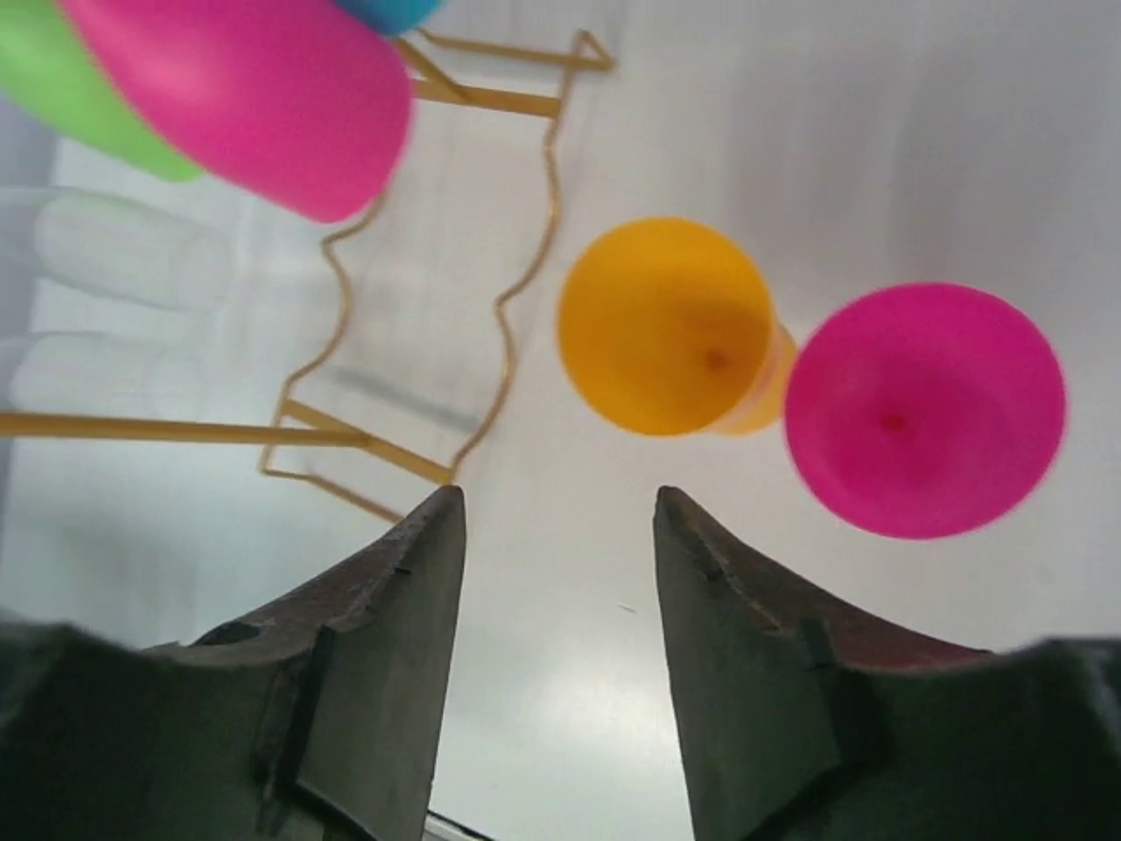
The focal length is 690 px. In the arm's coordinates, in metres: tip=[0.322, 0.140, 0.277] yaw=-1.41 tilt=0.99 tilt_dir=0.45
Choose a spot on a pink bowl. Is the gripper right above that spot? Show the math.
Pink bowl: pixel (286, 97)
Going straight down, the gripper lands at: (745, 463)
Gap right in the picture ≈ -0.122 m
Gap up in the picture ≈ 0.134 m
Picture right, in the arm's axes = (cos(yaw), sin(yaw)) = (cos(-1.41), sin(-1.41)) = (0.160, -0.987)
Picture up, in the arm's axes = (-sin(yaw), cos(yaw)) = (0.987, 0.160)
Move = gap right × picture right + gap up × picture up = -0.122 × (0.160, -0.987) + 0.134 × (0.987, 0.160) = (0.113, 0.142) m
Goal = tip + move = (0.322, 0.140) + (0.113, 0.142) = (0.435, 0.282) m
Length of the move = √(0.113² + 0.142²) = 0.181 m
Lined up (within 0.02 m)? 0.181 ≥ 0.02, so no
